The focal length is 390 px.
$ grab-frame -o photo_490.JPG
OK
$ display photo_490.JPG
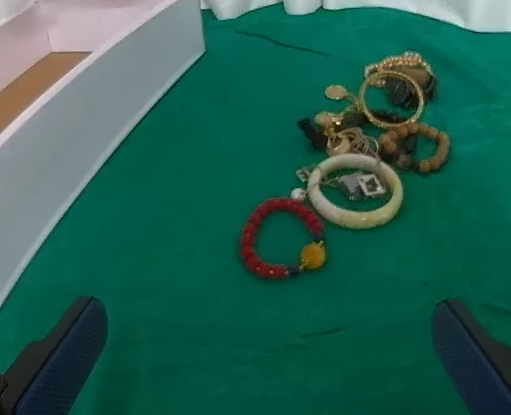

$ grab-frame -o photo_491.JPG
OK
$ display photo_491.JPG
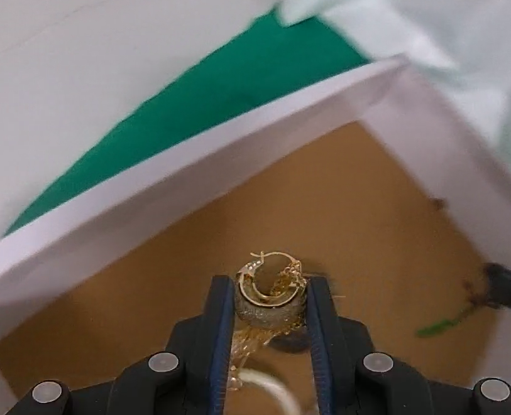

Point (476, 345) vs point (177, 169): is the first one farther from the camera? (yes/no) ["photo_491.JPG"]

yes

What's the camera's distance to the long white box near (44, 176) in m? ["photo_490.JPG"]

0.287

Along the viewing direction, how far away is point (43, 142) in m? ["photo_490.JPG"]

0.276

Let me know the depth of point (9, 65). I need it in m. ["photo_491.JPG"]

0.306

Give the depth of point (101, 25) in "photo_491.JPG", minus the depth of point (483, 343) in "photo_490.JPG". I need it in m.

0.305

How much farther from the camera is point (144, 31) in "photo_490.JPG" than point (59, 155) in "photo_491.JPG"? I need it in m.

0.081

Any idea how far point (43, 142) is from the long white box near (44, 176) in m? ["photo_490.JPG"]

0.029

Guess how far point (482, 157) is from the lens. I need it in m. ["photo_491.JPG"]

0.359

